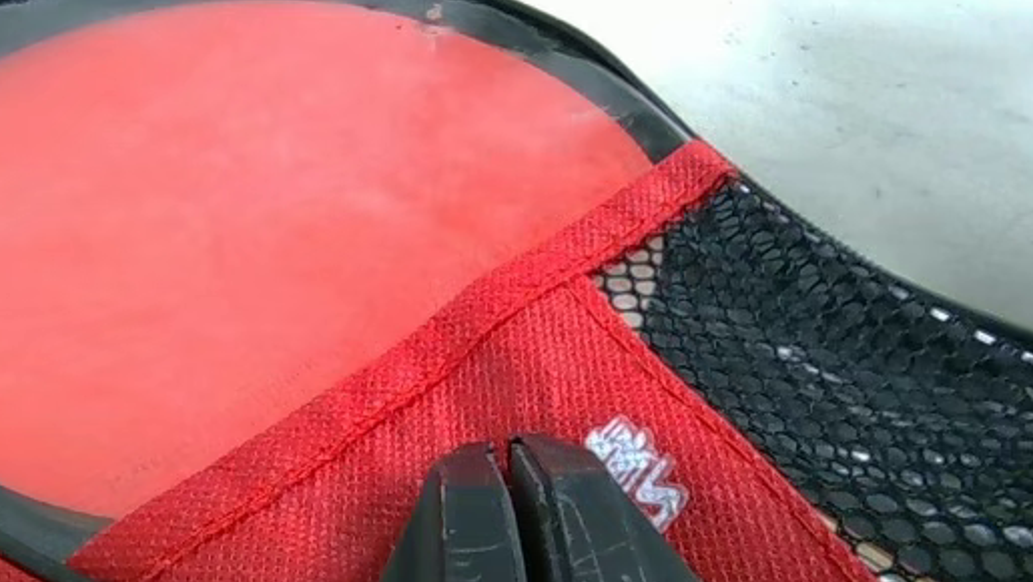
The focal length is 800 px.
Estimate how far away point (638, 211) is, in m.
0.14
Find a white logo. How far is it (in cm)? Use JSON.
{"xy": [624, 448], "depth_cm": 10.8}
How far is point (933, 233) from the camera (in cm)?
18.5
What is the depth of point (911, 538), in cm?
10.1
